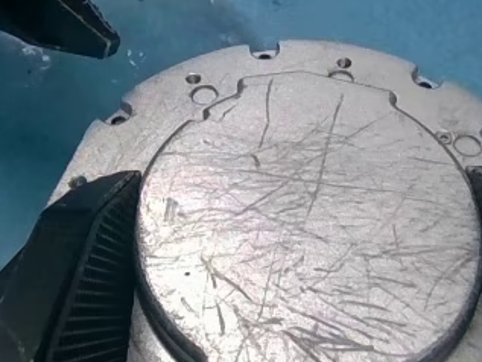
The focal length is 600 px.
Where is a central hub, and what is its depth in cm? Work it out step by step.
Pixel: (312, 254)
Endpoints: (173, 350), (441, 146)
Size in the image = sqrt((441 - 173)^2 + (350 - 146)^2) = 337 px
True size: about 5.6 cm
Depth = focal length * true size / size in the image = 600 * 5.6 / 337 = 10.0 cm
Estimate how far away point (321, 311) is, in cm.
8.5
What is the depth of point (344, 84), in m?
0.12
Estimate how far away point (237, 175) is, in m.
0.10
